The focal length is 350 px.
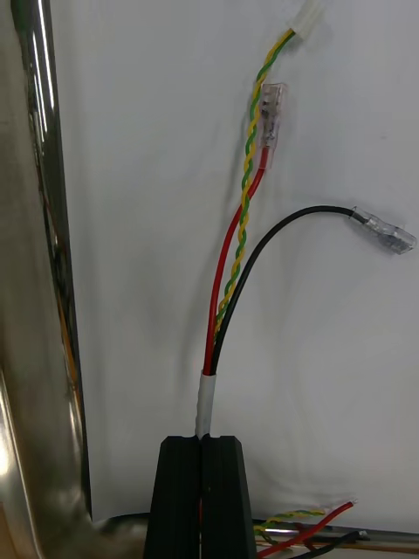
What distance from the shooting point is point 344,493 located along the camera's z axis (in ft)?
0.484

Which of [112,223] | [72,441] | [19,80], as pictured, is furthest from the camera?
[72,441]

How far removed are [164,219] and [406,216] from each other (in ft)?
0.257

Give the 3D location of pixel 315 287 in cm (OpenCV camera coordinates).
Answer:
(3.9, 0.3, 11.9)

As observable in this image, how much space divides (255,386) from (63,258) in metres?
0.085

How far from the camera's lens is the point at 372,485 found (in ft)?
0.478

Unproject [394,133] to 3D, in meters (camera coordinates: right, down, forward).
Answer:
(0.058, -0.044, 0.103)

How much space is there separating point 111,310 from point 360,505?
137mm

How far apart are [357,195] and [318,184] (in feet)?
0.043

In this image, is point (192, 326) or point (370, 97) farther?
point (192, 326)

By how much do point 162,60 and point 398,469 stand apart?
0.579 ft

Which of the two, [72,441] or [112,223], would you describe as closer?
[112,223]

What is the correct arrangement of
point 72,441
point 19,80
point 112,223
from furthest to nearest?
point 72,441
point 112,223
point 19,80

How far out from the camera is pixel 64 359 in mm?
124

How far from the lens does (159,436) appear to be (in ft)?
0.466

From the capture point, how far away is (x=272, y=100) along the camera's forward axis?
101 millimetres

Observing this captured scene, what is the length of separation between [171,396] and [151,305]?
39 mm

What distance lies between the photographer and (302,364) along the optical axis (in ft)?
0.422

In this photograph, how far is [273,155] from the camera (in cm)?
10.6

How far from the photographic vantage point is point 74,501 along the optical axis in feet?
0.462

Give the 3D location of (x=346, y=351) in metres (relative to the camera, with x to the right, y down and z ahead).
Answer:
(0.053, 0.027, 0.126)

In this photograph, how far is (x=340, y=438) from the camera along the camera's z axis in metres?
0.138

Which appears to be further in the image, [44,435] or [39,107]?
[44,435]
